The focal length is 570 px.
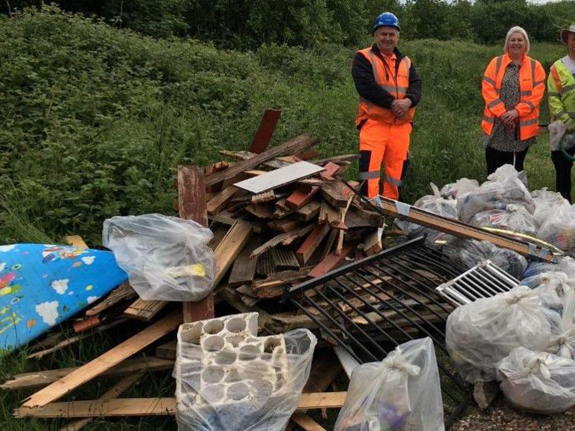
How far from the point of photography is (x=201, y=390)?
8.65 ft

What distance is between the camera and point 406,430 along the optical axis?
8.30 ft

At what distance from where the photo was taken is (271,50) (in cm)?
1083

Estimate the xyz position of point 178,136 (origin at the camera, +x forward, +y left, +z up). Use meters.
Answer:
(5.90, 1.13, 0.81)

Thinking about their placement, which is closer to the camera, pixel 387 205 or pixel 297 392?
pixel 297 392

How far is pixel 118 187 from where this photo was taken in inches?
185

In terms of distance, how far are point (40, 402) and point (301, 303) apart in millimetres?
1562

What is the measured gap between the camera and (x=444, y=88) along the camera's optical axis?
1254cm

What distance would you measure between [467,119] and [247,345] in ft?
28.9

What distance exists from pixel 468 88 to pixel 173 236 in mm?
11246

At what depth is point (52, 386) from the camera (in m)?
2.80

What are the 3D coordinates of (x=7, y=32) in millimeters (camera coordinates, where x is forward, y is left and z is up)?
(7167, 3497, 2288)

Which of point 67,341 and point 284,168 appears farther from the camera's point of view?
point 284,168

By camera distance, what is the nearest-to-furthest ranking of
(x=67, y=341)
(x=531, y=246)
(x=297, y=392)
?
(x=297, y=392)
(x=67, y=341)
(x=531, y=246)

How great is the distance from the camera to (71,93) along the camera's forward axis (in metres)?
6.35

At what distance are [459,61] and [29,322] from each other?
14.9m

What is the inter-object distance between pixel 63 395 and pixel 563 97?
5.45 metres

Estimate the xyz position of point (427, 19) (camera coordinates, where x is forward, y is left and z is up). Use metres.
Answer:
(28.64, -7.05, 9.84)

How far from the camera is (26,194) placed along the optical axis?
4526 millimetres

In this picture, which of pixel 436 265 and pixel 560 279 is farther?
pixel 436 265

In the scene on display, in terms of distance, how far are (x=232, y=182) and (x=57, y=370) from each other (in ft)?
6.54

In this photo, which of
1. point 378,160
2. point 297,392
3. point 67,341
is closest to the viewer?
point 297,392

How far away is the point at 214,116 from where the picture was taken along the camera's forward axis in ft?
22.6
